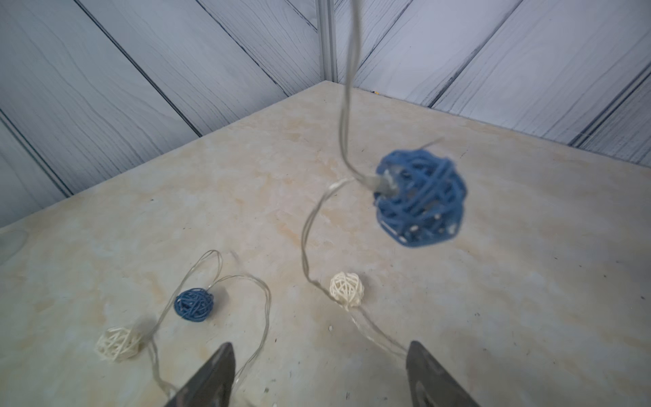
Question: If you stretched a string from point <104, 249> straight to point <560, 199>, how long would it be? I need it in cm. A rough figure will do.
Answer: 53 centimetres

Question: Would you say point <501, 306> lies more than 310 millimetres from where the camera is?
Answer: no

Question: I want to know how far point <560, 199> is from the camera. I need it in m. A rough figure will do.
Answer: 0.25 metres

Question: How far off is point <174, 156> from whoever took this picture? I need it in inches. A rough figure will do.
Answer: 16 inches

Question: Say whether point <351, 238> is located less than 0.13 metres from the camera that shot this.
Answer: no

